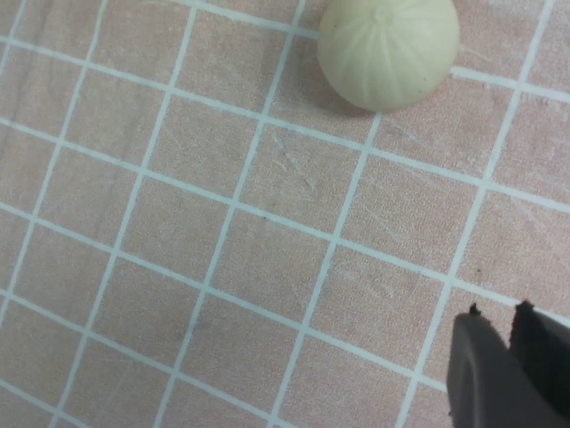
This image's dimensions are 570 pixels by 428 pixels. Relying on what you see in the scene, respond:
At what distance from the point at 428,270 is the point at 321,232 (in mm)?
47

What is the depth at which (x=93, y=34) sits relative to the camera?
0.885 feet

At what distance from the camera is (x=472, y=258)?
217 mm

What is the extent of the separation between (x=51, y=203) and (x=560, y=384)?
9.47 inches

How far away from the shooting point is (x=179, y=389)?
24.4 cm

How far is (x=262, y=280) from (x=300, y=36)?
0.11 metres

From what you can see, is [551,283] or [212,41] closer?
[551,283]

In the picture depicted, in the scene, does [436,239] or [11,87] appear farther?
[11,87]

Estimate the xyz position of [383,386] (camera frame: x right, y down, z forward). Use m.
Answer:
(0.040, 0.071, 0.221)

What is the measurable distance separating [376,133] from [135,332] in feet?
0.47

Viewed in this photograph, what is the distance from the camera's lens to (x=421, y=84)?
20.2 cm

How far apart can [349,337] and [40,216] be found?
0.540 ft

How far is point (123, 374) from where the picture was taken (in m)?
0.25

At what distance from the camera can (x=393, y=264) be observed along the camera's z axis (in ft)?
0.74

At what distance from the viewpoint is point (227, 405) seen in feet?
0.78

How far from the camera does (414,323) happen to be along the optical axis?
0.22 metres

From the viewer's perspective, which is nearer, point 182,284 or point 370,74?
point 370,74

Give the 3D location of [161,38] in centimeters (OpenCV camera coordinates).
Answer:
(-6.0, -8.5, 26.1)

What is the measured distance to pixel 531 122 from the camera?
0.22 m

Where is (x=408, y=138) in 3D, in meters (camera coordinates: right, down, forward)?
(0.052, -0.032, 0.228)

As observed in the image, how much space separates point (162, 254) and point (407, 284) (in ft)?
0.37
